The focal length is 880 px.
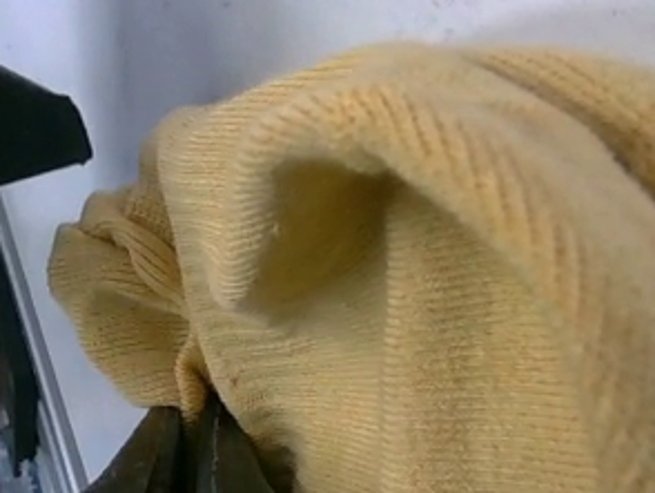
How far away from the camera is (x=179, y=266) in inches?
5.39

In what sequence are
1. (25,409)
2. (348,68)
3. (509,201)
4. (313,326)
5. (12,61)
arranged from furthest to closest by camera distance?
(25,409), (12,61), (313,326), (348,68), (509,201)

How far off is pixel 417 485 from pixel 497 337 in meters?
0.020

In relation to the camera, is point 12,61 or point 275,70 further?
point 12,61

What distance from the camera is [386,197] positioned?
3.66 inches

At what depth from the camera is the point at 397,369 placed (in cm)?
9.4

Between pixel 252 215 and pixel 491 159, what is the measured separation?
33mm

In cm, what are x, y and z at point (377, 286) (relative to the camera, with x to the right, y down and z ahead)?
(0.5, 0.5, 10.0)

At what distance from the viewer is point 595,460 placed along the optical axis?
0.062 meters

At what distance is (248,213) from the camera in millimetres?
94

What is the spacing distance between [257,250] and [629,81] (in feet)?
0.140

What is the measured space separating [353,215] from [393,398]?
0.020 m

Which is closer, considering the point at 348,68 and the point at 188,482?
the point at 348,68

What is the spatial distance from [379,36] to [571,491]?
54mm

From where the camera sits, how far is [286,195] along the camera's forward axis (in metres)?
0.090

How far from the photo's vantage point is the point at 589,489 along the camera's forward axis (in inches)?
3.01

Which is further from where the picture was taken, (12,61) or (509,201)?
(12,61)

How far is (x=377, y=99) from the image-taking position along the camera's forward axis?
0.247ft

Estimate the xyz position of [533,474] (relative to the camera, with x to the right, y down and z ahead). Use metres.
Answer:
(0.019, 0.021, 0.082)

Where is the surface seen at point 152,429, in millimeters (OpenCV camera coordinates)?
(-25, 27, 124)

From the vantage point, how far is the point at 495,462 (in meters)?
0.085

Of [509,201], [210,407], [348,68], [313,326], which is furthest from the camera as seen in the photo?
[210,407]
